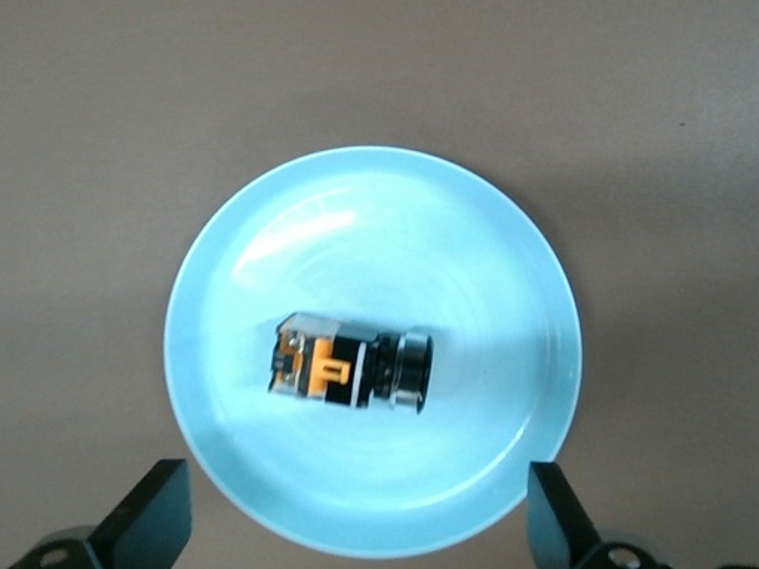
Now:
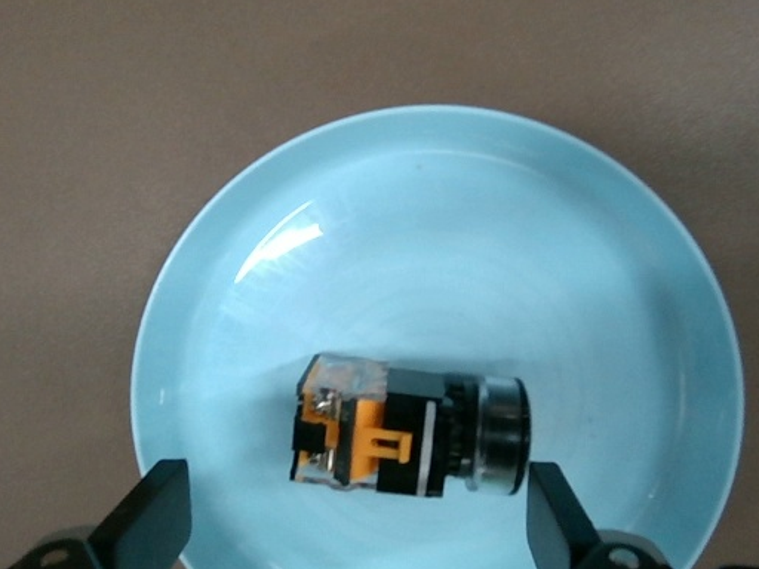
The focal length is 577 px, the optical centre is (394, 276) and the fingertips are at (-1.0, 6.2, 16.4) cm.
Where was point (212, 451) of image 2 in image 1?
[218, 376]
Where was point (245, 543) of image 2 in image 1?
[238, 439]
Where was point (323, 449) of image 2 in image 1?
[291, 371]
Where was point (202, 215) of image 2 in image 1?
[221, 211]
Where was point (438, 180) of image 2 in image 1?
[386, 196]
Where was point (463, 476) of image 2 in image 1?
[383, 397]
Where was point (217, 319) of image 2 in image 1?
[227, 284]
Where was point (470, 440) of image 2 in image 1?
[389, 372]
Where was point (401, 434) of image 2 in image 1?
[343, 364]
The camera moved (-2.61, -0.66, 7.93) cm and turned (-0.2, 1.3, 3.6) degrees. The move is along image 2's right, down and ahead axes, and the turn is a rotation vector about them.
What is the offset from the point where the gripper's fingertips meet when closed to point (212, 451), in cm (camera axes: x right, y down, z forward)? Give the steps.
Same point in image 1: (218, 376)
Lens distortion: small
Without the rotation = (218, 376) rotated by (0.2, -1.3, -3.6) degrees = (210, 386)
Shift in y = 386 - 451 = -65 px
Pixels from centre = 386 - 276 = 110 px
Depth = (focal length × move down - pixels from centre × move ahead) / shift = (577 × (-0.66) - 110 × 7.93) / (-65) = (-380.82 - 872.3) / (-65) = -1253.12 / (-65) = 19.3 cm
Right of the camera = (x - centre x) × depth / focal length = (212 - 394) × 19.3 / 577 = -6.1 cm
Down from the camera = (y - centre y) × depth / focal length = (451 - 276) × 19.3 / 577 = 5.9 cm
Offset = (right, down, depth) - fingertips = (-6.1, 5.9, 19.3) - (-1.0, 6.2, 16.4) = (-5.1, -0.3, 2.9) cm
If I closed now, would that point be between the fingertips? no
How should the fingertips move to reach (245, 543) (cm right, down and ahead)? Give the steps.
Same point in image 1: (238, 439)
Lens distortion: small
Without the rotation = (238, 439) rotated by (0.2, -1.3, -3.6) degrees = (235, 448)
Shift in y = 448 - 543 = -95 px
Pixels from centre = 448 - 276 = 172 px
Depth = (focal length × move down - pixels from centre × move ahead) / shift = (577 × (-0.66) - 172 × 7.93) / (-95) = (-380.82 - 1363.96) / (-95) = -1744.78 / (-95) = 18.4 cm
Right of the camera ≈ -4.8 cm
Down from the camera ≈ 8.6 cm
Offset = (right, down, depth) - fingertips = (-4.8, 8.6, 18.4) - (-1.0, 6.2, 16.4) = (-3.8, 2.4, 2.0) cm
If I closed now, would that point be between the fingertips? no
